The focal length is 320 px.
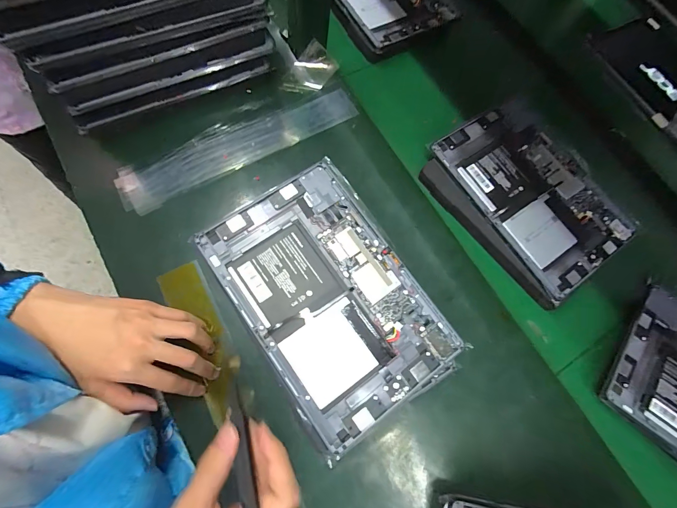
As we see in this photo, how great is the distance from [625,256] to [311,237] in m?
0.442

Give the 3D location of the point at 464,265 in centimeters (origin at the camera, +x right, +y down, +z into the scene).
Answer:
(16.1, 1.4, 41.4)

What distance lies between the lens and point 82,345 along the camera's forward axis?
10.91 inches

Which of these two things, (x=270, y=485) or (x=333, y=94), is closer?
(x=270, y=485)

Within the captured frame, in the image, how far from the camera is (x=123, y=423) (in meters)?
0.283

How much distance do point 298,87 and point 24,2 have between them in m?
0.277

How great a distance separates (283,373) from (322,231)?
150mm

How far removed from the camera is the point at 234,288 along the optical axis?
1.066ft

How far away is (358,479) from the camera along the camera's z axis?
1.126ft

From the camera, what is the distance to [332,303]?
1.086 feet

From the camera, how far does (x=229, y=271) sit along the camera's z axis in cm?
33.1

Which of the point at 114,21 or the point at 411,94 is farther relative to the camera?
the point at 411,94

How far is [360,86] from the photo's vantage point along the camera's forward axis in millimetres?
493

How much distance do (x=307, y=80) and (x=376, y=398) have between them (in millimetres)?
412

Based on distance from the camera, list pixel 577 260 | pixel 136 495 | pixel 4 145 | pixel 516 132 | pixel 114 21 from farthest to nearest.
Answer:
pixel 4 145 > pixel 516 132 > pixel 577 260 > pixel 114 21 > pixel 136 495

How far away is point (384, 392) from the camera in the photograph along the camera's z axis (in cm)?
31.4

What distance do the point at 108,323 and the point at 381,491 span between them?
0.319m

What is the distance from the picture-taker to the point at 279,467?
216mm

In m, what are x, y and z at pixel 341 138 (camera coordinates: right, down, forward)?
(0.004, -0.160, 0.448)

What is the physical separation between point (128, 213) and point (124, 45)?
18.8 cm

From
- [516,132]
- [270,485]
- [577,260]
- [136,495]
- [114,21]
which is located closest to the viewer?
[270,485]

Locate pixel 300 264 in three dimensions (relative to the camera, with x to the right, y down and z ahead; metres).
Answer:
(-0.040, 0.011, 0.340)

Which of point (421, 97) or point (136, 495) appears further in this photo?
point (421, 97)
